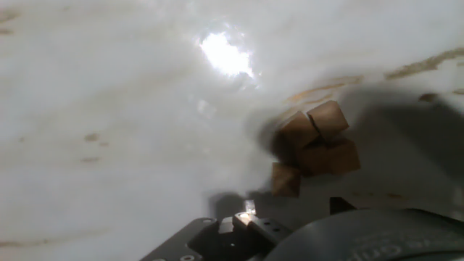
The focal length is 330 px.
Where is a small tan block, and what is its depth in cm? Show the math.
Location: (286, 174)
Edges: (285, 196), (287, 166)
Size in the image = √((287 − 285)² + (196 − 166)²) = 30 px
Actual size ≈ 2.1 cm
Depth = focal length × actual size / size in the image = 330 × 2.1 / 30 = 23.1 cm
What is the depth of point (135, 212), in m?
0.256
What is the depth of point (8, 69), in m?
0.248
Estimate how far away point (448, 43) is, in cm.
23.4
